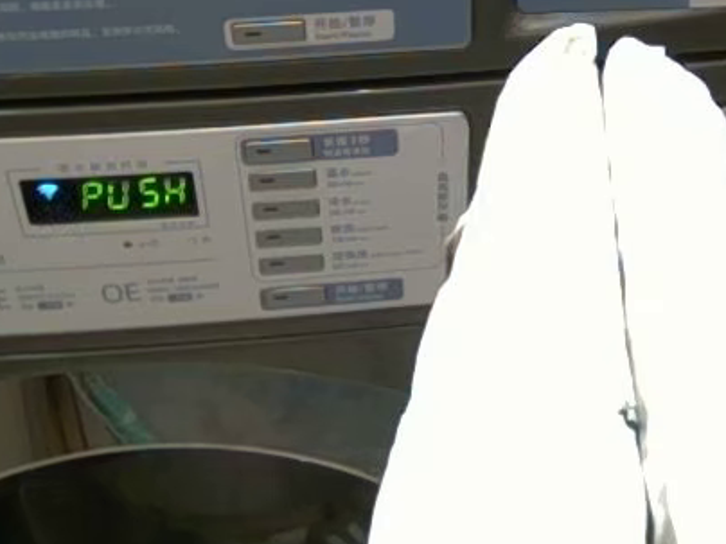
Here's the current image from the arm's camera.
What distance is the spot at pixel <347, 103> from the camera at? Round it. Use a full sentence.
The scene depth at the spot at pixel <347, 103> is 19in.
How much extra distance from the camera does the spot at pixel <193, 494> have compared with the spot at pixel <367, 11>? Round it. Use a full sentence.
Taking the spot at pixel <367, 11> as the reference, the spot at pixel <193, 494> is farther away by 8in.
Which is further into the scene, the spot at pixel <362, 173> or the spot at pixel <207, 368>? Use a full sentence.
As for the spot at pixel <362, 173> and the spot at pixel <207, 368>, the farther away is the spot at pixel <207, 368>.
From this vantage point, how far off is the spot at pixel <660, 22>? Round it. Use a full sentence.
In camera coordinates, the spot at pixel <660, 22> has a depth of 18in.
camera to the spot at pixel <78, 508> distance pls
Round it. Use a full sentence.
The depth of the spot at pixel <78, 508> is 26in.
